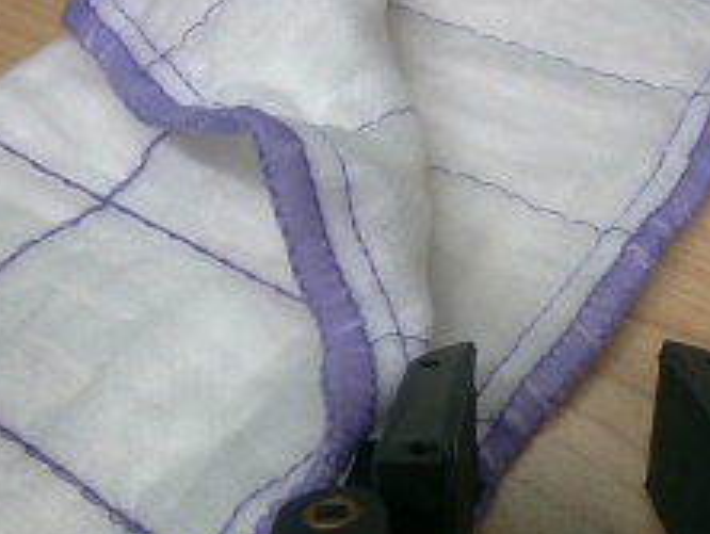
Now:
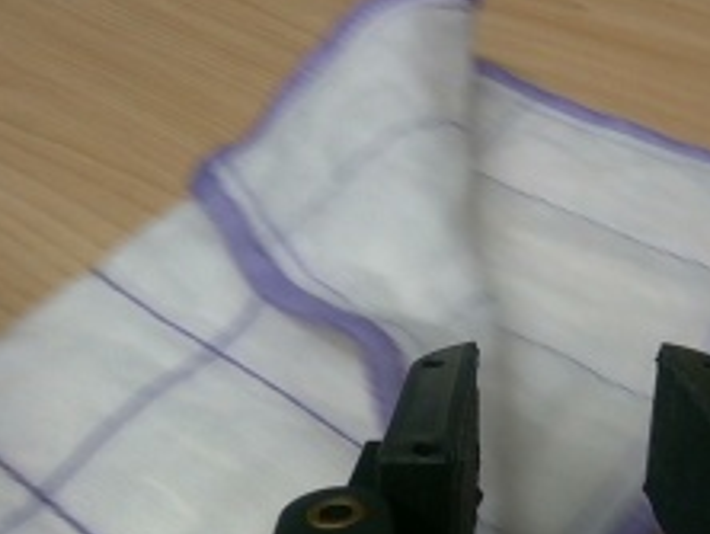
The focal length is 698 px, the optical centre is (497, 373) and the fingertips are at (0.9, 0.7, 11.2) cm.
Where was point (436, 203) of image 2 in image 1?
[345, 8]
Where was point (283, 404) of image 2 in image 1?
[186, 252]
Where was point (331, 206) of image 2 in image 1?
[222, 17]
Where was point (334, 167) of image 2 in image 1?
out of view
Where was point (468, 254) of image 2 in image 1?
[386, 66]
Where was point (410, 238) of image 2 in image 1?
[316, 47]
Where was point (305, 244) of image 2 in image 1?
[194, 62]
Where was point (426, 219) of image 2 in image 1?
[334, 25]
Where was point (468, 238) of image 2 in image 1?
[386, 50]
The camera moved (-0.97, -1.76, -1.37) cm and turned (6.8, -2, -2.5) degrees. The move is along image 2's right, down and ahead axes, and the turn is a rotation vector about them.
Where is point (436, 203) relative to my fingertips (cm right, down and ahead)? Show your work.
Same point in image 1: (345, 8)
Lens distortion: small
Without the rotation = (345, 8) rotated by (-6.8, 2, 2.5) degrees = (391, 104)
Disparity in y = 104 - 203 = -99 px
Pixels from centre = 104 - 373 = -269 px
Depth = (focal length · move down - pixels from centre · move ahead) / disparity = (698 · (-1.76) - (-269) · (-1.37)) / (-99) = (-1228.48 - 368.53) / (-99) = -1597.01 / (-99) = 16.1 cm
Right of the camera = (x - centre x) · depth / focal length = (436 - 497) · 16.1 / 698 = -1.4 cm
Down from the camera = (y - centre y) · depth / focal length = (203 - 373) · 16.1 / 698 = -3.9 cm
From the fingertips = (right, down, depth) - fingertips = (-1.4, -3.9, 16.1) - (0.9, 0.7, 11.2) = (-2.3, -4.6, 4.9) cm
Would closing now pinch that exact spot? no
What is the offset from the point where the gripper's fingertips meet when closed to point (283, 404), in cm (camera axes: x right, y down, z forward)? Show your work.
Same point in image 1: (186, 252)
Lens distortion: small
Without the rotation = (186, 252) rotated by (-6.8, 2, 2.5) degrees = (223, 325)
Disparity in y = 325 - 404 = -79 px
Pixels from centre = 325 - 373 = -48 px
Depth = (focal length · move down - pixels from centre · move ahead) / disparity = (698 · (-1.76) - (-48) · (-1.37)) / (-79) = (-1228.48 - 65.76) / (-79) = -1294.24 / (-79) = 16.4 cm
Right of the camera = (x - centre x) · depth / focal length = (283 - 497) · 16.4 / 698 = -5.0 cm
Down from the camera = (y - centre y) · depth / focal length = (404 - 373) · 16.4 / 698 = 0.7 cm
From the fingertips = (right, down, depth) - fingertips = (-5.0, 0.7, 16.4) - (0.9, 0.7, 11.2) = (-5.9, 0.0, 5.2) cm
Would closing now pinch that exact spot? no
